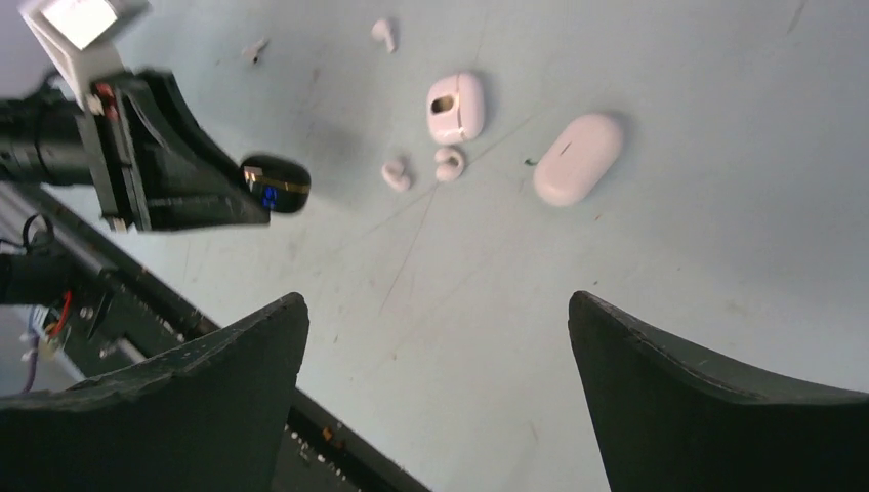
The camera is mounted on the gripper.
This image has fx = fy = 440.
> Need depth of the white charging case at column 457, row 108 from the camera. Use inches.
13.0 in
> From the camera, how far is the white earbud at column 448, row 156? Use inches.
13.6 in
> How wide must the gripper open to fit around the white charging case at column 457, row 108? Use inches.
1.7 in
